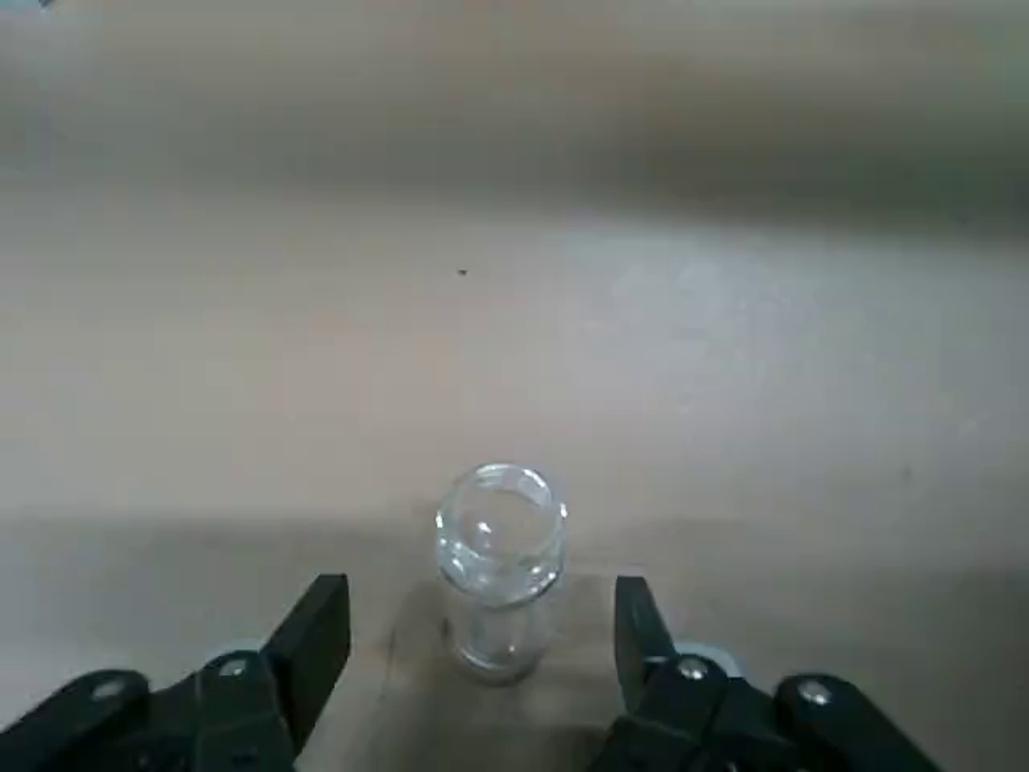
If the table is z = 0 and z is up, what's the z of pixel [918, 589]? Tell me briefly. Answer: Its height is 0.0 centimeters.
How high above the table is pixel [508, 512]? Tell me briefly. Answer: It's 6.9 centimeters up.
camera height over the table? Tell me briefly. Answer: The camera is at 17.7 centimeters.
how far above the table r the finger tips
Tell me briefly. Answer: The drop is 1.9 centimeters.
